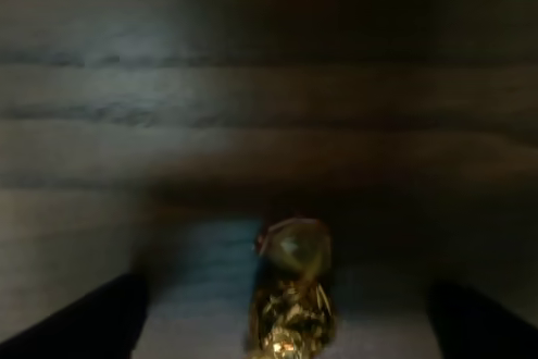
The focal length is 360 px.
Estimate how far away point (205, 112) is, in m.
0.081
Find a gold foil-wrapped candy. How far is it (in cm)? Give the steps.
Position in the image: (291, 316)
Endpoints: (255, 288), (327, 288)
Size in the image = 327 - 255 = 72 px
Actual size ≈ 1.8 cm
Distance from the camera = focal length * actual size / size in the image = 360 * 1.8 / 72 = 9.0 cm
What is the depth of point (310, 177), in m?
0.086
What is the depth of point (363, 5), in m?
0.074
